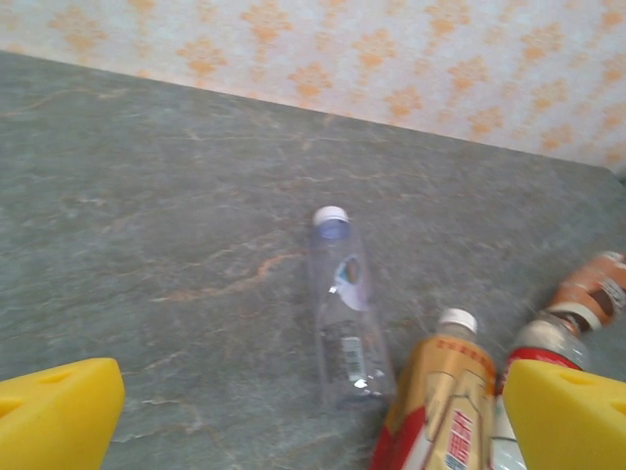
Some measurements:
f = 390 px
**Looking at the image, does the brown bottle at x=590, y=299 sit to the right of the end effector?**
Yes

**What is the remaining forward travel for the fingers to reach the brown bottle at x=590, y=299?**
The approach-axis offset between the TCP and the brown bottle at x=590, y=299 is 0.253 metres.

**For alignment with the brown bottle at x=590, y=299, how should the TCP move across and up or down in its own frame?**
The sideways and vertical offset from the gripper's axis to the brown bottle at x=590, y=299 is 0.279 metres to the right and 0.152 metres down.

